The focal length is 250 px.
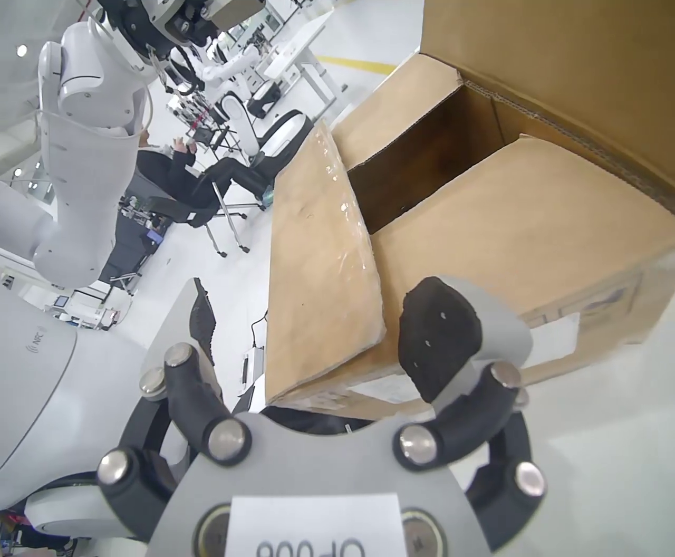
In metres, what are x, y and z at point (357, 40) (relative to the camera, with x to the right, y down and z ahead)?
(0.399, -2.751, 2.857)

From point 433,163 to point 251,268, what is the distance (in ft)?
6.08

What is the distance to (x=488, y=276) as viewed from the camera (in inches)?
4.96

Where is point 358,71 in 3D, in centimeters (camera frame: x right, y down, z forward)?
(33.6, -196.4, 239.8)

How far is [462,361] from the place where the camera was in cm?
7.7

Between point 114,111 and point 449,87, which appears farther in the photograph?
point 114,111

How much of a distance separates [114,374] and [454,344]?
1.322ft

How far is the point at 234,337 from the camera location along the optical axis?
170.4cm

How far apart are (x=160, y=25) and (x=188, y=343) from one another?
294 millimetres

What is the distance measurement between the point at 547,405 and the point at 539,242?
0.523 feet

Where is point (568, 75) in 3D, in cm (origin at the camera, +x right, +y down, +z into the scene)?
(12.9, -10.3, 11.5)

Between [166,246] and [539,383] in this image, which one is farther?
[166,246]

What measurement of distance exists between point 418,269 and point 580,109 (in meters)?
0.12

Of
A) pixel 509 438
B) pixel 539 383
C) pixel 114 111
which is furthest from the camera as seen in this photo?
pixel 114 111

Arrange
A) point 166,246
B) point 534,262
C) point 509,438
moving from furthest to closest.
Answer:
point 166,246, point 534,262, point 509,438

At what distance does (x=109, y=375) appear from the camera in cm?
30.8

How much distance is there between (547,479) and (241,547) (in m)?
0.24

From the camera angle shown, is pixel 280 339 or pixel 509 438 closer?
pixel 509 438

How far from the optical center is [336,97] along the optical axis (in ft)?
7.42

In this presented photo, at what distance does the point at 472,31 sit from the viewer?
171 mm

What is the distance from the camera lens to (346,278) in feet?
0.57

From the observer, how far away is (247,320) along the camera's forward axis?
5.563 feet

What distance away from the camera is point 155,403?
2.94 inches
